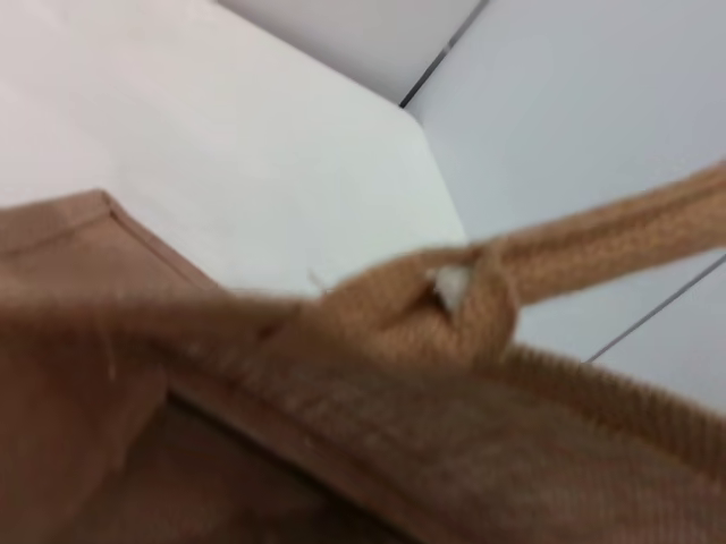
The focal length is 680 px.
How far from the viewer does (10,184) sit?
0.328 metres

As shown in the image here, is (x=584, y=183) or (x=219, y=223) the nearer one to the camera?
(x=219, y=223)

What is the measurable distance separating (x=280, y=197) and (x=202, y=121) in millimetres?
74

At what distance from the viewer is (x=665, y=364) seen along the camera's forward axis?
460 mm

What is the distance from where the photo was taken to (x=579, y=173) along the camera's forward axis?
1.884 ft

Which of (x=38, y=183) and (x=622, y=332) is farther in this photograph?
(x=622, y=332)

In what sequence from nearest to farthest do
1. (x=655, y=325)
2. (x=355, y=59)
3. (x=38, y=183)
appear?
(x=38, y=183) → (x=655, y=325) → (x=355, y=59)

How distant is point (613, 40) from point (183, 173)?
0.374 metres

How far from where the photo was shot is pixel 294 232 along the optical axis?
17.95 inches

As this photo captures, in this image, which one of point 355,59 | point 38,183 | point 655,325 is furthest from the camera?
point 355,59

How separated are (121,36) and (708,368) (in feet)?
1.458

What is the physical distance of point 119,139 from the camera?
40.3 centimetres

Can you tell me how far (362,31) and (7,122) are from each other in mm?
433

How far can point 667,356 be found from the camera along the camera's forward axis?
0.459 meters

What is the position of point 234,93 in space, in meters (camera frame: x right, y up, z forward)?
(-0.104, 0.138, 0.528)

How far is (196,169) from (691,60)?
35.6cm

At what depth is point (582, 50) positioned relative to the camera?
603mm

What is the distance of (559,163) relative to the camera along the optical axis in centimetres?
59.8

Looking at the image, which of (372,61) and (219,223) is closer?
(219,223)

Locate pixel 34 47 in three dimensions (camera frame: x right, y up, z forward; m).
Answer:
(-0.198, 0.134, 0.409)

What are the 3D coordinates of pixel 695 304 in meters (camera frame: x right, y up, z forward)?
(0.209, -0.020, 0.447)

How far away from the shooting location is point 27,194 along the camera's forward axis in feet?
1.086

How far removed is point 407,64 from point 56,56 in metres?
0.429
